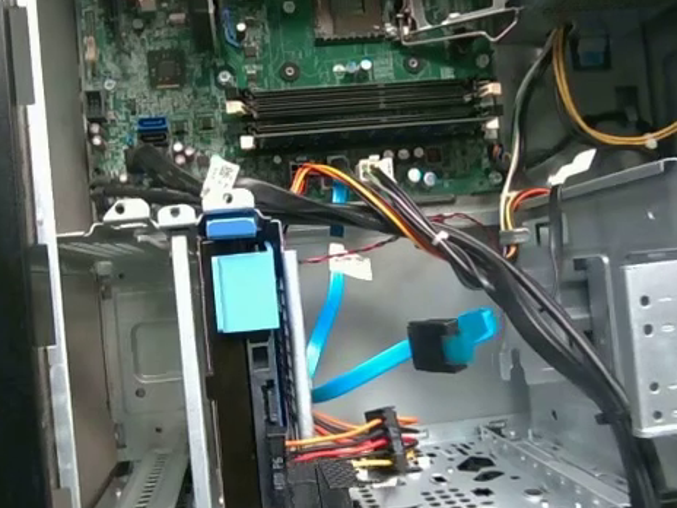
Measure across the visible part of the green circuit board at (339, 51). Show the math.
Actual size: about 24.3 cm
Edges: (82, 51), (492, 51)
Size in pixels = 492 - 82 = 410 px
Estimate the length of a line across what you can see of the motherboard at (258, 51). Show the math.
Actual size: about 24.5 cm
Edges: (80, 51), (492, 51)
Size in pixels = 492 - 80 = 412 px
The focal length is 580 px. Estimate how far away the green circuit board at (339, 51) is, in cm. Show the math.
Distance = focal length * actual size / size in pixels = 580 * 24.3 / 410 = 34.4 cm
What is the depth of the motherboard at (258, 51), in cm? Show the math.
Distance = focal length * actual size / size in pixels = 580 * 24.5 / 412 = 34.5 cm
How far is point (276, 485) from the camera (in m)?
0.196
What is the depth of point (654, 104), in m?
0.366
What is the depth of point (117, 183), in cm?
29.3
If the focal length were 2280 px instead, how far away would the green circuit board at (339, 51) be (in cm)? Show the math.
Distance = focal length * actual size / size in pixels = 2280 * 24.3 / 410 = 135.1 cm
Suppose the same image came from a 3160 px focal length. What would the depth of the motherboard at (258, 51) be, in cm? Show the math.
Distance = focal length * actual size / size in pixels = 3160 * 24.5 / 412 = 187.9 cm
